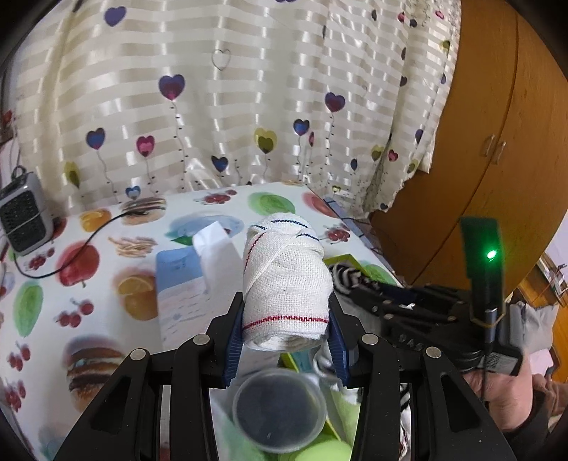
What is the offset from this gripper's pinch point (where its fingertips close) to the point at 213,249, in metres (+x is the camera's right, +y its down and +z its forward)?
(-0.067, -0.027, 0.071)

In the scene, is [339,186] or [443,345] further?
[339,186]

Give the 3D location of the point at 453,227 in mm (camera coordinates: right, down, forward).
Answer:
(705, -58, 705)

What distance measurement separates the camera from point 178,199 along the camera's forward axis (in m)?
0.382

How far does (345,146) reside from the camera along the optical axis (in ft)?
2.211

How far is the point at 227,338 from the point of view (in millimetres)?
78

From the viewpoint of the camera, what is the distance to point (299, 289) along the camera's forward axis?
0.306 feet

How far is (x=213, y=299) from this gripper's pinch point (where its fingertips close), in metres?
0.067

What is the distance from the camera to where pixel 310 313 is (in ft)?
0.290

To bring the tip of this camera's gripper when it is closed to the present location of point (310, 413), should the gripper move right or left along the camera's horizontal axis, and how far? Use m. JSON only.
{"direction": "right", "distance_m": 0.020}

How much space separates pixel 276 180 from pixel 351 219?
12.31 inches

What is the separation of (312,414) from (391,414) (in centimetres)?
11.6

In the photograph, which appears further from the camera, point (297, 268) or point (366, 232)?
point (366, 232)

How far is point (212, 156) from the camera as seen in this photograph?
499mm

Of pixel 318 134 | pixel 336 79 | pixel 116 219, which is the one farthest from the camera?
pixel 318 134

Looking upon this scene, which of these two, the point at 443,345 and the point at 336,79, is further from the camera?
the point at 336,79

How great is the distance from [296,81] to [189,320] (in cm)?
53.8

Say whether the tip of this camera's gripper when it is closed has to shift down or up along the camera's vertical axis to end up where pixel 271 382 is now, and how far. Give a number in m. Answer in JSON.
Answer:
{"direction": "down", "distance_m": 0.070}

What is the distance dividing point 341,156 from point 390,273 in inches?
19.61

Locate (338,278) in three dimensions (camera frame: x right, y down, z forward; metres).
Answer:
(0.057, 0.039, 0.219)

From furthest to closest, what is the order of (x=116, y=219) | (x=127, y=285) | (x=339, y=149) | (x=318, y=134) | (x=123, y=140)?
(x=339, y=149) → (x=318, y=134) → (x=123, y=140) → (x=116, y=219) → (x=127, y=285)

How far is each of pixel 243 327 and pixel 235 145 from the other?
51.4 cm

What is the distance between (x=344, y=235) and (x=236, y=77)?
0.415 m

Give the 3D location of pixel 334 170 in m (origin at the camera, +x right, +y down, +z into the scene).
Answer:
(0.183, -0.254, 0.739)

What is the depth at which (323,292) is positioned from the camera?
99 mm

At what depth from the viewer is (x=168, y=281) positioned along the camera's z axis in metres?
0.180

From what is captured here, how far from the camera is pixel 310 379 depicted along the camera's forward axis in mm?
145
